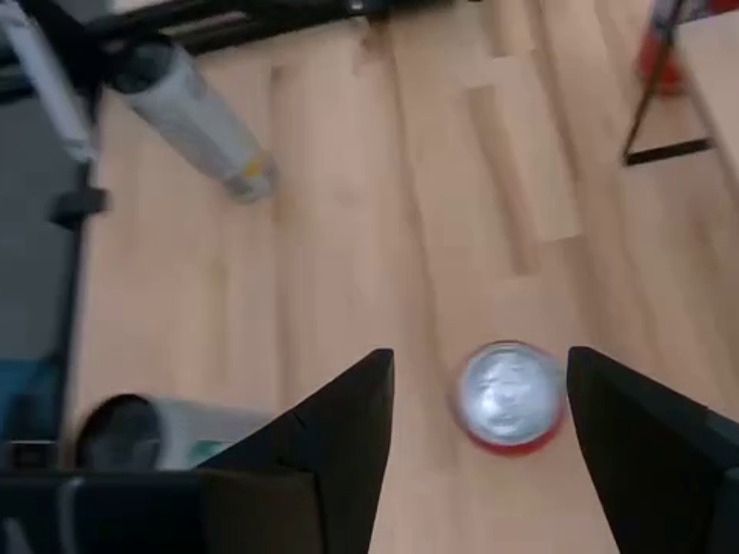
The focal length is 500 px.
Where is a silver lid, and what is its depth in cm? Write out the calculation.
Position in the image: (511, 396)
Opposite edges: (460, 375), (561, 418)
Size in pixels = √((561 - 460)² + (418 - 375)²) = 110 px
True size ≈ 5.8 cm
Depth = focal length × true size / size in pixels = 500 × 5.8 / 110 = 26.4 cm
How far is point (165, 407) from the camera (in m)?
0.260
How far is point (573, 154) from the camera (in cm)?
44.8
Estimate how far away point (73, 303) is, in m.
0.469
